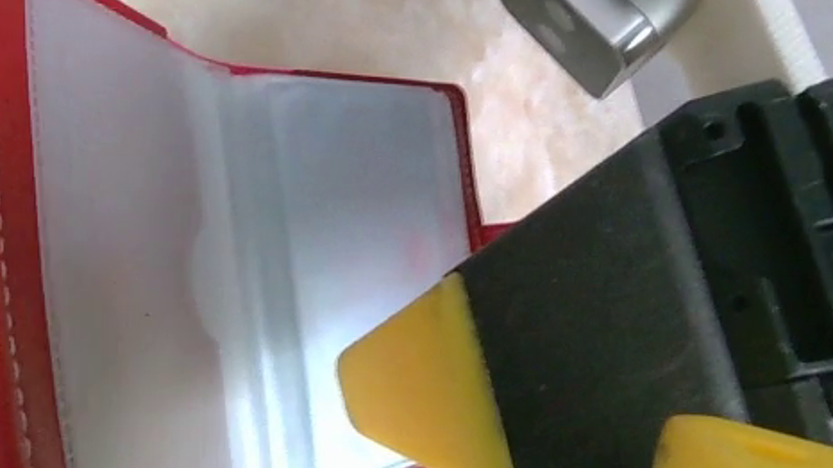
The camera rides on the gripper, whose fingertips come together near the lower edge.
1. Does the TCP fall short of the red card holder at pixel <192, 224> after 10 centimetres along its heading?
no
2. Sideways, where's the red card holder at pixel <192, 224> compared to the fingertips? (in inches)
Close to 1.1 inches left.
